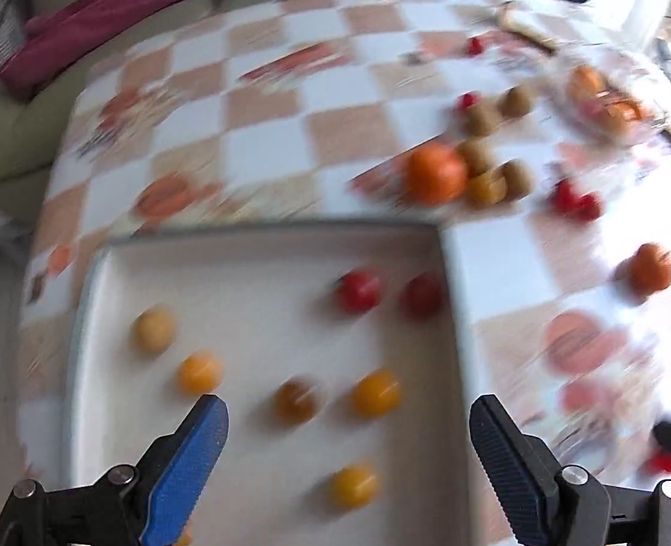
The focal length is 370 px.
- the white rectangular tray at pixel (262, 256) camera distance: 9 inches.
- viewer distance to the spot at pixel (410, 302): 8 inches.
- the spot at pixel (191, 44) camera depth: 13 inches.
